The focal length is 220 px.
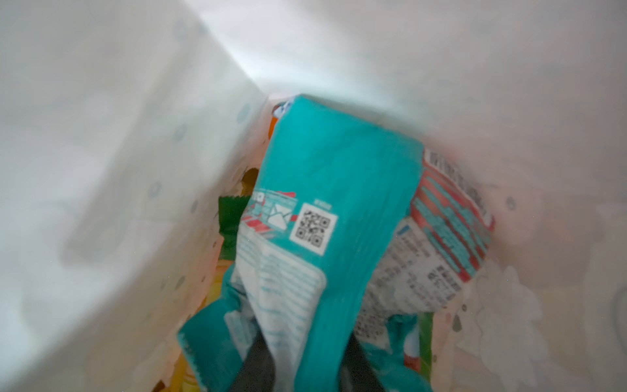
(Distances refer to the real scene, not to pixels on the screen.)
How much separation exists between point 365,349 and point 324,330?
2.8cm

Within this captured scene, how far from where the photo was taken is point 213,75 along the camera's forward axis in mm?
61

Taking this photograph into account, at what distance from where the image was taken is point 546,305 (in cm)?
7.7

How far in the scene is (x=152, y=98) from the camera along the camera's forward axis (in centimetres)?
4.9

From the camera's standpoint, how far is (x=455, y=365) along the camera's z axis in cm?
11.0

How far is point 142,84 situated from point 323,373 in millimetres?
82

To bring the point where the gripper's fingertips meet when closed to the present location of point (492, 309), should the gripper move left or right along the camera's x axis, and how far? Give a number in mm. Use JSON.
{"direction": "right", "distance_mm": 86}

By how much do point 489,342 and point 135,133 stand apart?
5.87 inches

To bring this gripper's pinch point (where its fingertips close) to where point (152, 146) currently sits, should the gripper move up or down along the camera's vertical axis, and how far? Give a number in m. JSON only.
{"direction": "up", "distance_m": 0.060}

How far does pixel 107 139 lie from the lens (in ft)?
0.150

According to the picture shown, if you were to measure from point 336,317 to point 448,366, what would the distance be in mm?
93

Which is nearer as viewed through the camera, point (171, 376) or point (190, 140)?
point (190, 140)

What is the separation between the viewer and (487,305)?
0.102 m

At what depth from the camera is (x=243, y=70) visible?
0.070 metres

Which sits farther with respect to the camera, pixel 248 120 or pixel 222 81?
pixel 248 120

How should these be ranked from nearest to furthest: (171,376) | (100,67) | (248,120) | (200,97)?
1. (100,67)
2. (200,97)
3. (248,120)
4. (171,376)

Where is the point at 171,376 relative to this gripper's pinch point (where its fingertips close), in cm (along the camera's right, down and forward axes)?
(-7.3, 5.0, 2.9)

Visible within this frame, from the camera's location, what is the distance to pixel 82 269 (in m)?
0.055

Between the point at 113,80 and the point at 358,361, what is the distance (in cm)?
8.5

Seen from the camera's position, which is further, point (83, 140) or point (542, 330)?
point (542, 330)

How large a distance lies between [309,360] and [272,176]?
0.056m

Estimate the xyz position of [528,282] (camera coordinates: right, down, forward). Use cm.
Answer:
(8.6, 3.5, 8.4)

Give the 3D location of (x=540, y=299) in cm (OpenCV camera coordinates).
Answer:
(8.5, 3.8, 7.9)

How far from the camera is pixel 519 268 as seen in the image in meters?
0.088

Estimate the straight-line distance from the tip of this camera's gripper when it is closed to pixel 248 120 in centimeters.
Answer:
8.0

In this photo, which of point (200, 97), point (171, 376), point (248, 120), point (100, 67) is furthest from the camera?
point (171, 376)

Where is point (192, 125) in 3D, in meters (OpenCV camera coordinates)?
(-0.033, -0.017, 0.064)
